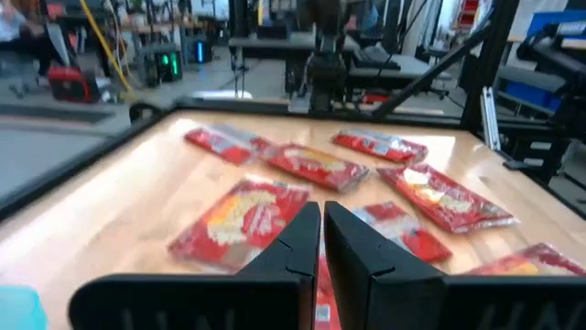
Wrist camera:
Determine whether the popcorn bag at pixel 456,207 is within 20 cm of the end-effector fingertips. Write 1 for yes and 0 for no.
0
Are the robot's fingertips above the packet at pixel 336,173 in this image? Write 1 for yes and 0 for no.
0
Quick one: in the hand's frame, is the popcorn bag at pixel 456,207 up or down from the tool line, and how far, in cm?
down 12
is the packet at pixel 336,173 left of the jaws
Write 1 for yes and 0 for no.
0
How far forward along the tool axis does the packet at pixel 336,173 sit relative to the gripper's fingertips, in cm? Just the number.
32
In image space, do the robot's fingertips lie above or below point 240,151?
below
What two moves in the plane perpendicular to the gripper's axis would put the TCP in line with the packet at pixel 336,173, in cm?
right 5, down 11
